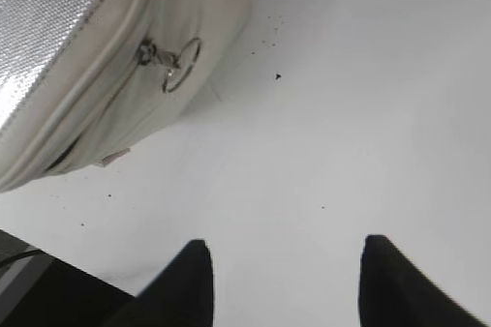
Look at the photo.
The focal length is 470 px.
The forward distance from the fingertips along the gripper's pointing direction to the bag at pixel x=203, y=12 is 16 cm.
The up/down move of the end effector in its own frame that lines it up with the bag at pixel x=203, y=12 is 5 cm up.
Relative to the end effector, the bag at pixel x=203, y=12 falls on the left.
